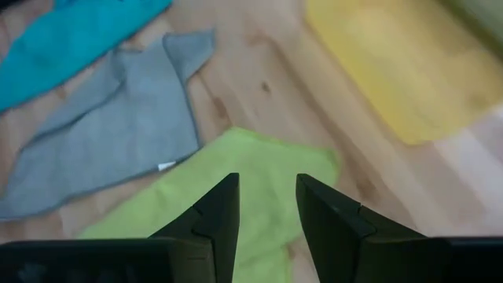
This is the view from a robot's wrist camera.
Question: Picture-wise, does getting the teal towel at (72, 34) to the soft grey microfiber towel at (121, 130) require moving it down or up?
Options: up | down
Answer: down

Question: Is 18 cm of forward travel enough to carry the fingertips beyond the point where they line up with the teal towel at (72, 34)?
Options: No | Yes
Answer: No

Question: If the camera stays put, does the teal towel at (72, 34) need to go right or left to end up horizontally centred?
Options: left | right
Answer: right

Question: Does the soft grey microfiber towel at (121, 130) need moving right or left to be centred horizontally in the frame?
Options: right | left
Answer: right

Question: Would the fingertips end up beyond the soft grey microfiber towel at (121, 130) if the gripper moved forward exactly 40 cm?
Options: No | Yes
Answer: Yes

